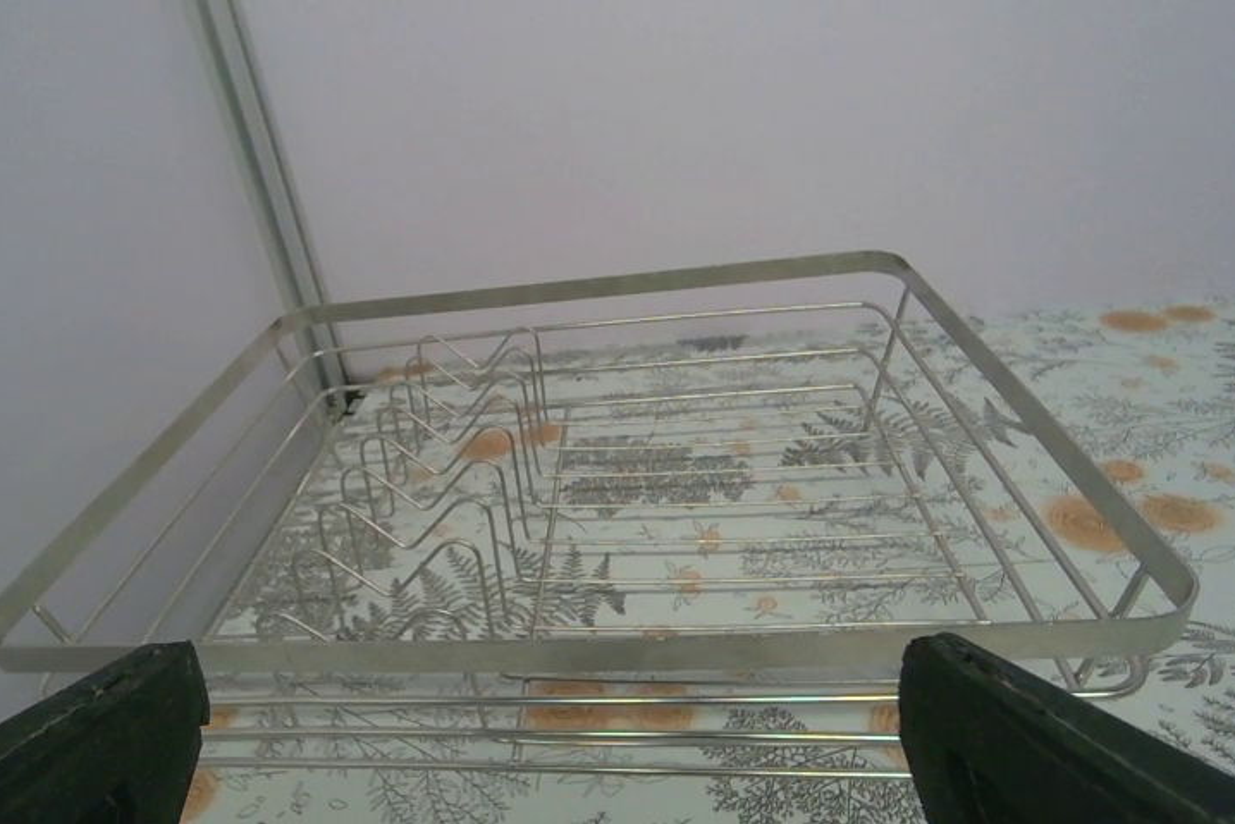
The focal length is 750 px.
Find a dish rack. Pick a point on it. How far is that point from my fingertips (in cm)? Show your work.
Where the fingertips would meet: pixel (547, 680), depth ~ 9.5 cm
Dish rack: pixel (568, 558), depth ~ 42.3 cm
Forward = object depth - fingertip depth = 42.3 - 9.5 = 32.8 cm
Right of the fingertips ~ 1.8 cm
Down from the fingertips ~ 4.9 cm
Distance = sqrt(forward**2 + right**2 + down**2) = sqrt(32.8**2 + 1.8**2 + 4.9**2) = 33.2 cm
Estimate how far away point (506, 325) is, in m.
0.66
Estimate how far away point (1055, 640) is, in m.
0.19
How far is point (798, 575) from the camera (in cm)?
38.4
